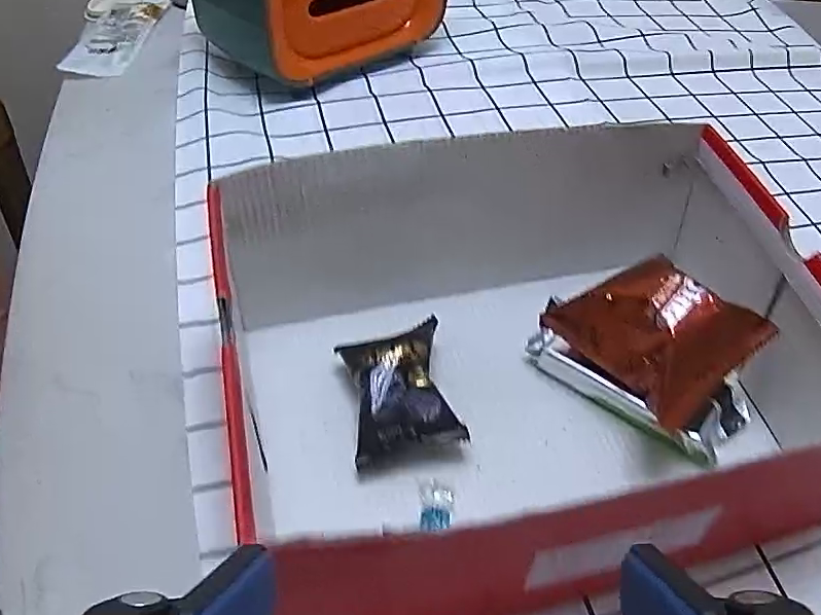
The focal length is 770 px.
A curtain drawn across the picture starting from the left side would cover which first, the red-brown snack packet at x=648, y=327 or the black snack packet at x=402, y=406?
Answer: the black snack packet
To set a cup at the far left of the pair in the image, next to which object should it go, the black snack packet at x=402, y=406 or the red-brown snack packet at x=648, y=327?
Answer: the black snack packet
